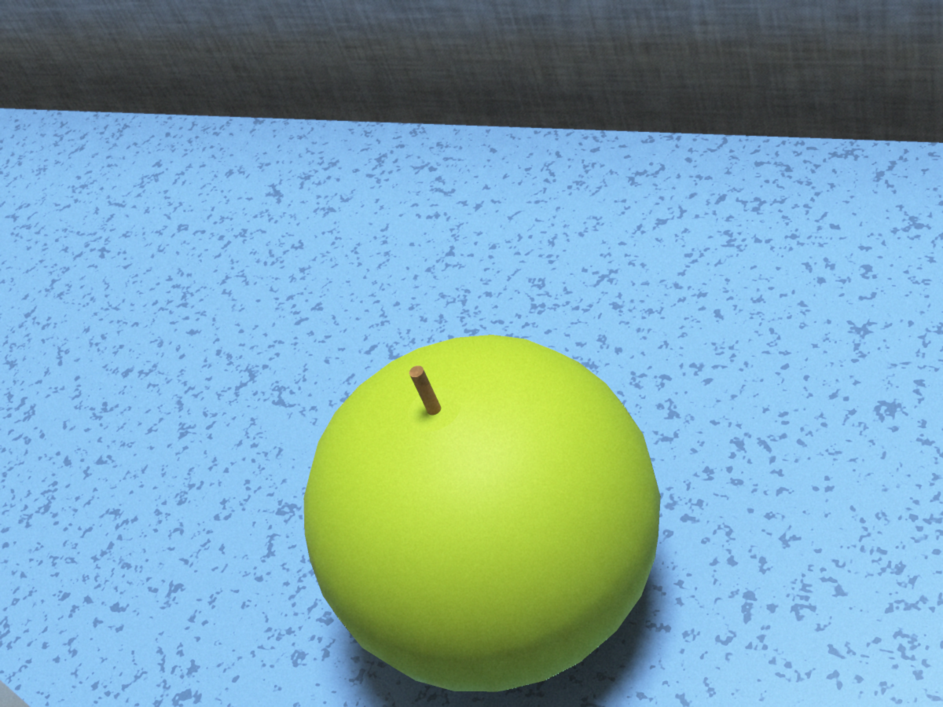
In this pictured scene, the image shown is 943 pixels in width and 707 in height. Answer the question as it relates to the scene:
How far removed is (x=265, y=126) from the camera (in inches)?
15.91

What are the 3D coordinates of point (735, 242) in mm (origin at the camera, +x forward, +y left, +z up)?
(316, -64, 27)

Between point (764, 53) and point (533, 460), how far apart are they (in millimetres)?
192

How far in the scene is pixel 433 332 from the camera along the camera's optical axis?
12.75 inches

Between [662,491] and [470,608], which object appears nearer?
[470,608]

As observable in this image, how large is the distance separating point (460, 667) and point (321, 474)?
4.1 cm

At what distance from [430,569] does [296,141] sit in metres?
0.21

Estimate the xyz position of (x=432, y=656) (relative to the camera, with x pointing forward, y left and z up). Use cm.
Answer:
(22.2, 0.7, -5.1)

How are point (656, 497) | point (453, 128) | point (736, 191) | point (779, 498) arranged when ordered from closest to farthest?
point (656, 497) → point (779, 498) → point (736, 191) → point (453, 128)

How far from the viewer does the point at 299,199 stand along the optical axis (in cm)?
37.5

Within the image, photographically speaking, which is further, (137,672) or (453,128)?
(453,128)

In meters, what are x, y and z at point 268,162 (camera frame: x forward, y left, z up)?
(0.391, 0.061, 0.057)

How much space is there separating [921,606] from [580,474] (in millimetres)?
74

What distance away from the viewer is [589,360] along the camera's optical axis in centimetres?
30.4

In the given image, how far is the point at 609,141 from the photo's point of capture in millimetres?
354

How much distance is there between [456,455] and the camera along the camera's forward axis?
0.711 feet

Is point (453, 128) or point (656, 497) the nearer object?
point (656, 497)

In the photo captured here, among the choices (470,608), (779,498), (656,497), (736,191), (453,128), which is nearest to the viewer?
(470,608)

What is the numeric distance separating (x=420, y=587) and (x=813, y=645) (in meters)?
0.08

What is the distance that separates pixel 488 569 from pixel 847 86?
21.0 cm

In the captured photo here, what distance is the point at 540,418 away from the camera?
0.724 ft

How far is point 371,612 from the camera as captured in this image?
0.728 feet

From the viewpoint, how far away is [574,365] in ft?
0.78
